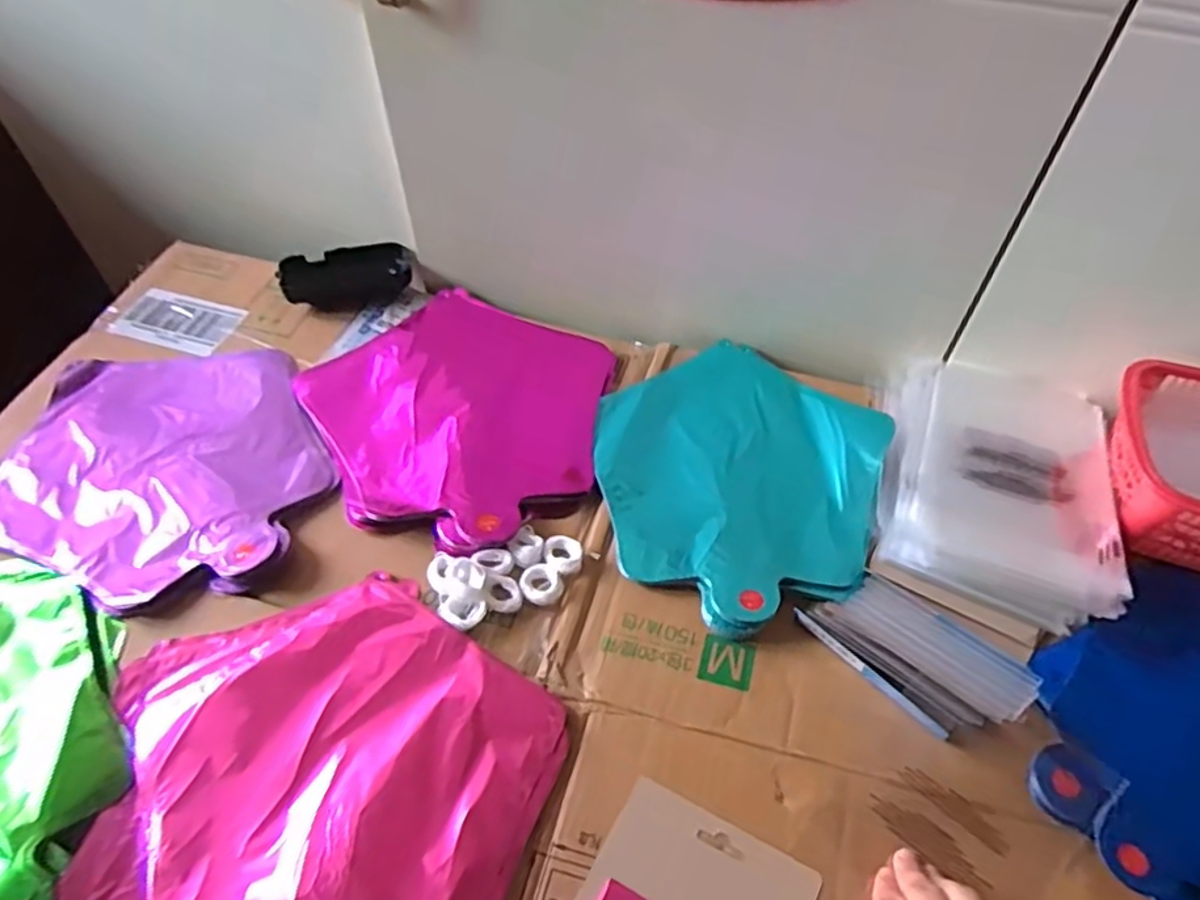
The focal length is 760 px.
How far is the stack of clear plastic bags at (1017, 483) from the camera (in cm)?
55.2
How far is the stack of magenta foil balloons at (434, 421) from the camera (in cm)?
58.0
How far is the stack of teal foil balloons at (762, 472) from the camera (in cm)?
55.4
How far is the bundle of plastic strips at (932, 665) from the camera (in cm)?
46.9
